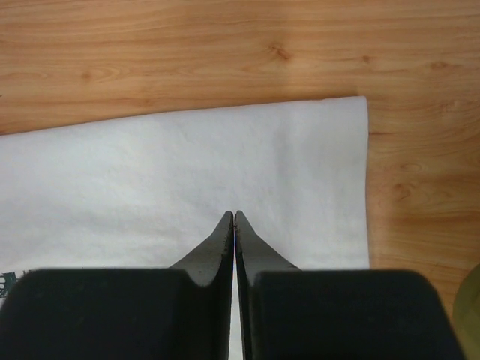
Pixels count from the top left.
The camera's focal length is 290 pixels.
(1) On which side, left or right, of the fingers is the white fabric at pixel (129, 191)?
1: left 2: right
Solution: 1: left
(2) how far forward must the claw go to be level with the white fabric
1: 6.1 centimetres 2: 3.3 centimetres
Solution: 1: 6.1 centimetres
